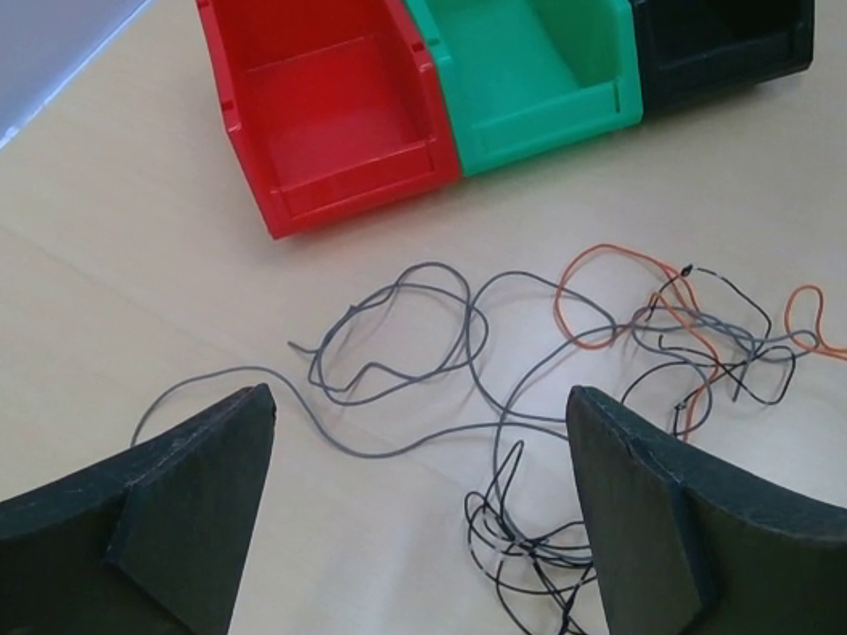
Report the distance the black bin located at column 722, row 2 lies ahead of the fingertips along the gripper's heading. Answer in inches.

That'd be 15.1 in.

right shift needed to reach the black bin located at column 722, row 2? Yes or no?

Yes

